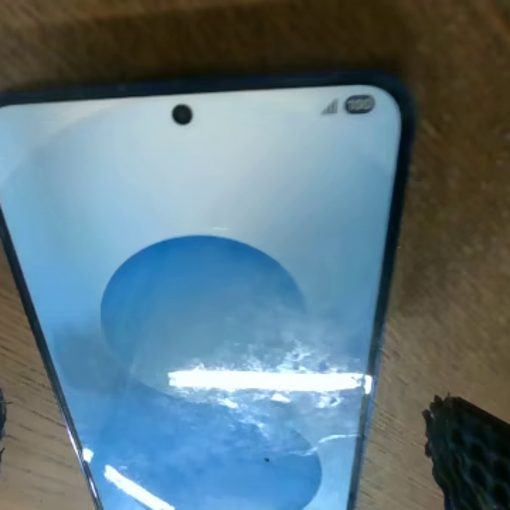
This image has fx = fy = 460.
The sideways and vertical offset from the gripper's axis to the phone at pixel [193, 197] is 0.5 centimeters to the left and 4.4 centimeters up.
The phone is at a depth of 8.7 centimeters.
